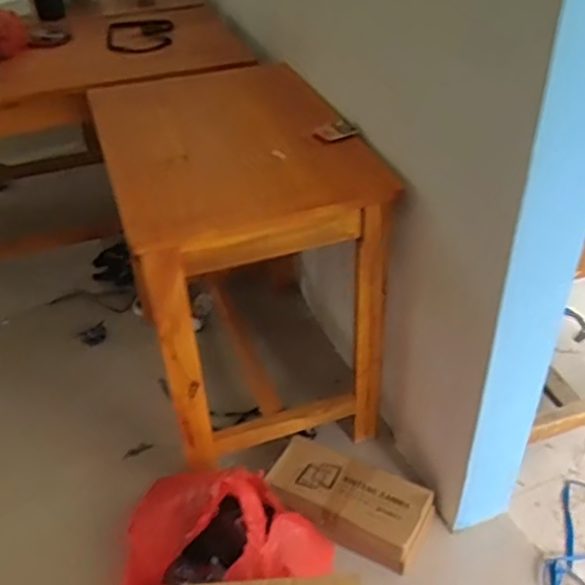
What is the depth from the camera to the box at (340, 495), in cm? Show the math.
Edges: (273, 464), (423, 536)
True span across the line of sight: about 36.7 cm
Span in pixels = sqrt((423 - 273)^2 + (536 - 464)^2) = 166 px
Focal length: about 680 px
Distance from the camera = focal length * true span / span in pixels = 680 * 36.7 / 166 = 150.3 cm
